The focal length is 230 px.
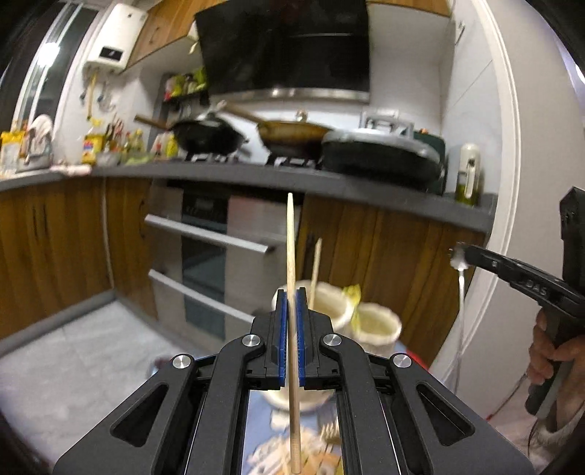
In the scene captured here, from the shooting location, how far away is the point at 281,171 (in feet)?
1.57

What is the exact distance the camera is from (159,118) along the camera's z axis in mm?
1192

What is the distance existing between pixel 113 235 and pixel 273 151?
88.8cm

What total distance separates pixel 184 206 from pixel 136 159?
2.529 ft

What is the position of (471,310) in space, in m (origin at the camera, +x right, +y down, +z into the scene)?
(0.382, 0.147, 0.352)

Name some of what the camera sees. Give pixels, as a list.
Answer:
- thin metal utensil (461, 292)

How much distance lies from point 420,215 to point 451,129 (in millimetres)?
551

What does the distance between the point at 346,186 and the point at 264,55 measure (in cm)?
90.0

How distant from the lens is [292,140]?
2.194ft

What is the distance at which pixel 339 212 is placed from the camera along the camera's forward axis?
0.48 meters

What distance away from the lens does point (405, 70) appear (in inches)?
29.79

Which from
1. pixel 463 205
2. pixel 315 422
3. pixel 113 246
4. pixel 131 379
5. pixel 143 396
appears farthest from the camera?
pixel 113 246

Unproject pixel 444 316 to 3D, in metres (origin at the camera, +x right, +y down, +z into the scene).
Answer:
(0.367, 0.183, 0.435)

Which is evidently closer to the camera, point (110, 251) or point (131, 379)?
point (131, 379)

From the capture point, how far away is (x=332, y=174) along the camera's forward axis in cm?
45.5

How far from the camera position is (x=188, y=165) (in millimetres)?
566

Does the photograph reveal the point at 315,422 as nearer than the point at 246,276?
Yes

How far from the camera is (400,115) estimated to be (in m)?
0.83
